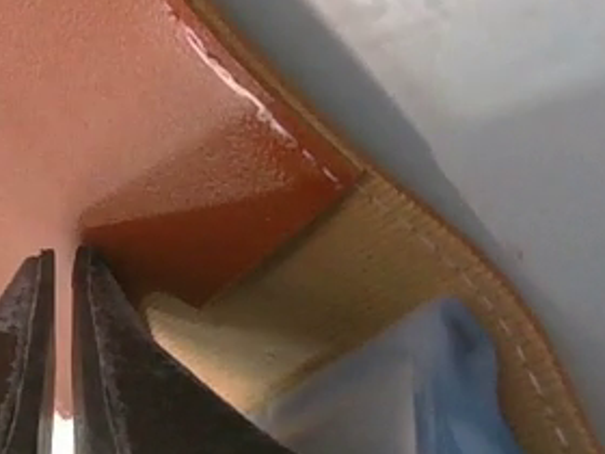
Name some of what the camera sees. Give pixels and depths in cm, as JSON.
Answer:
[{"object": "thin silvery-blue plastic credit card", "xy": [424, 396], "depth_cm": 10.6}]

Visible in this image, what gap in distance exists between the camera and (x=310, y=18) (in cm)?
10.2

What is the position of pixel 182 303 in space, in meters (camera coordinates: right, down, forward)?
(-0.017, 0.011, 0.132)

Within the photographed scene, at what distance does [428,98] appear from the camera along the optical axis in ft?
0.323

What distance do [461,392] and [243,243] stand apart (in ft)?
0.103

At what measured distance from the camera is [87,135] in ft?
0.410

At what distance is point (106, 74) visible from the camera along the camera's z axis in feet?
0.381

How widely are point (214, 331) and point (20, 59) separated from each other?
4.7 centimetres

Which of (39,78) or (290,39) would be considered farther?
(39,78)

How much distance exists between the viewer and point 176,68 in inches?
4.28

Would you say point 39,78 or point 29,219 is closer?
point 39,78

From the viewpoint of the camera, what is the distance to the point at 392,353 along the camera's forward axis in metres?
0.110

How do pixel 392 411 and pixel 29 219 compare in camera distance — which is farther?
pixel 29 219

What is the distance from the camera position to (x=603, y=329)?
0.101m

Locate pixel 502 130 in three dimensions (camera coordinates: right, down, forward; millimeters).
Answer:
(18, -9, 96)

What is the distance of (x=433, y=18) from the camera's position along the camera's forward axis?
0.093m
